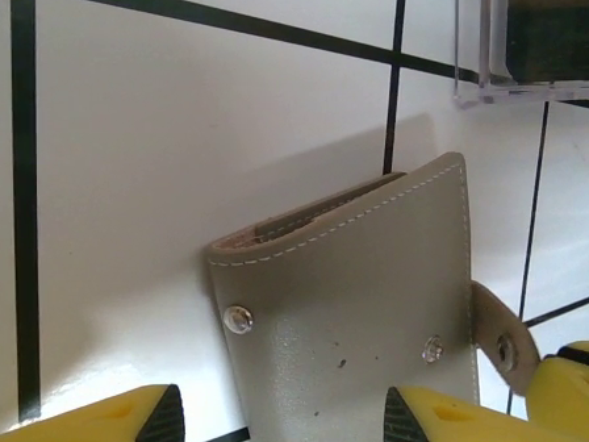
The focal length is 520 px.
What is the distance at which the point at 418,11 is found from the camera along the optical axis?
154 millimetres

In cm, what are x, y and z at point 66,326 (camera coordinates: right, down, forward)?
(-4.4, 2.0, 9.8)

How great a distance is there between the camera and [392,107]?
0.152 m

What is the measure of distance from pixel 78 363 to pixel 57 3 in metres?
0.067

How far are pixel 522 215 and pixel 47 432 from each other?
0.645 feet

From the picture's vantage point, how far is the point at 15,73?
8.6 cm

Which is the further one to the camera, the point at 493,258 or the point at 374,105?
the point at 493,258

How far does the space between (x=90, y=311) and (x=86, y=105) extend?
40 mm

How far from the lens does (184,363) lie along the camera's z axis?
0.385ft

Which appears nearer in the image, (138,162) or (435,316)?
(138,162)

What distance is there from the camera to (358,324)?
12.7 cm

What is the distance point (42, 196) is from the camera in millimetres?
92

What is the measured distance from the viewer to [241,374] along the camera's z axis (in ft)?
0.396

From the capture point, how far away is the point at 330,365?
4.91 inches

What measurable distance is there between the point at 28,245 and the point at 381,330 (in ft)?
0.277

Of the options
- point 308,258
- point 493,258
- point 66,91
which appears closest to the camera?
point 66,91

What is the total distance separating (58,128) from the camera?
92 mm

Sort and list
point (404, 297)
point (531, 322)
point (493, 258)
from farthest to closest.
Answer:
point (531, 322) > point (493, 258) > point (404, 297)

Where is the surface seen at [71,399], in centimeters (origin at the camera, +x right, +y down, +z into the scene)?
(-4.4, 3.5, 10.1)

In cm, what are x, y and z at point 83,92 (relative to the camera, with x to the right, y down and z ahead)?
(-3.9, -2.4, 9.4)

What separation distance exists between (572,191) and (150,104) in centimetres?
21.4

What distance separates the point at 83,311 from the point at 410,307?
8.1 centimetres

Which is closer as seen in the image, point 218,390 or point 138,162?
point 138,162
